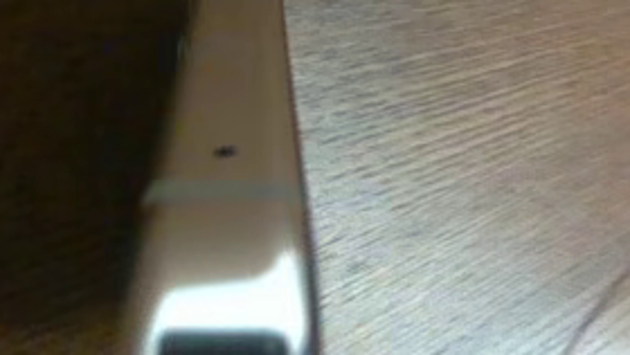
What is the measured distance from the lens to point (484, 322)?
18.2cm

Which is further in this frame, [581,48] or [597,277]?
[597,277]

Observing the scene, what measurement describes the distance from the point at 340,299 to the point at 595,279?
0.388 feet

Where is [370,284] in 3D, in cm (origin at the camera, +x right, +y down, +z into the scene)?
(1.0, 2.0, 14.1)

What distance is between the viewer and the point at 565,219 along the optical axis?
194mm

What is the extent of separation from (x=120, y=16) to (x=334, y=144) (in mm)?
46

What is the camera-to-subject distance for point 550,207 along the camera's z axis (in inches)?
7.26

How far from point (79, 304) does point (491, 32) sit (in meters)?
0.089

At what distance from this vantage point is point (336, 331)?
5.45 inches

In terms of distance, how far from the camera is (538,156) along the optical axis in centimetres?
16.9

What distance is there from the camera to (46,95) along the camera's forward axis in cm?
8.0

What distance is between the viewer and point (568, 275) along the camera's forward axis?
209 millimetres

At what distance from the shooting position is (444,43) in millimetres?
129

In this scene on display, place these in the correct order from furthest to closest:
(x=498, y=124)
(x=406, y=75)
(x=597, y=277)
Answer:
(x=597, y=277) > (x=498, y=124) > (x=406, y=75)

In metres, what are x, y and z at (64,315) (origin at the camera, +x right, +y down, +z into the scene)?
(-0.033, 0.018, 0.093)

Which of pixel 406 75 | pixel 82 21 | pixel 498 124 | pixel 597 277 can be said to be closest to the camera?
pixel 82 21

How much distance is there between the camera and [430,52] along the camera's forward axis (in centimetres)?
12.8

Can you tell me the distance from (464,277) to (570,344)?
84 millimetres

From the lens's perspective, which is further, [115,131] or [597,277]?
[597,277]

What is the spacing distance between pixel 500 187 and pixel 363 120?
5.3 cm

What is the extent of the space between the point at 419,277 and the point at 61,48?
9.5cm

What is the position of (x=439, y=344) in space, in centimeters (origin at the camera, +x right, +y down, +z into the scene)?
(2.8, 3.8, 17.1)

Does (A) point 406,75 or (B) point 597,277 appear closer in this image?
(A) point 406,75
